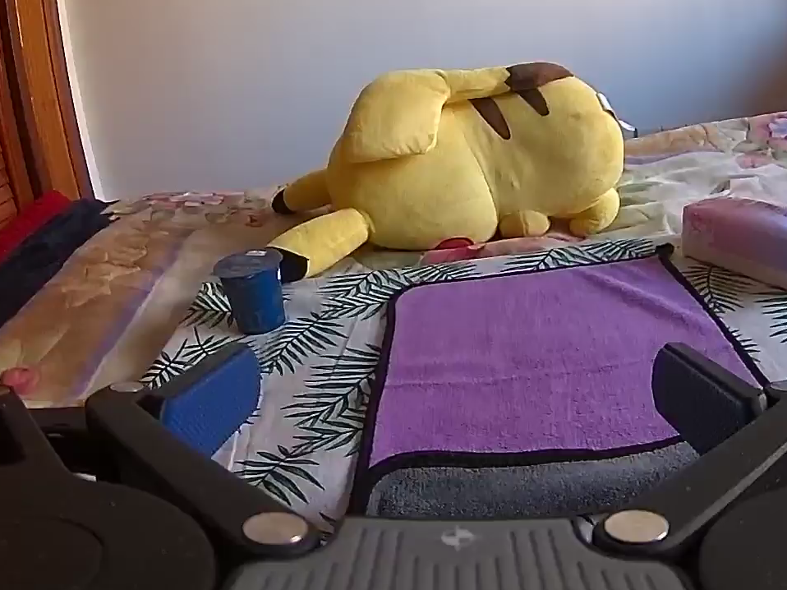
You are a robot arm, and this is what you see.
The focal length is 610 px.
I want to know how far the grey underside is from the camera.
Around 31.8 cm.

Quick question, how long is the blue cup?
Somewhere around 8.2 cm.

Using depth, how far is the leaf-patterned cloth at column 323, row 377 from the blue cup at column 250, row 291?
It's about 11.9 cm.

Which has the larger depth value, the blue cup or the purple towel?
The blue cup.

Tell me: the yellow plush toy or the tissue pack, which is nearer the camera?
That would be the tissue pack.

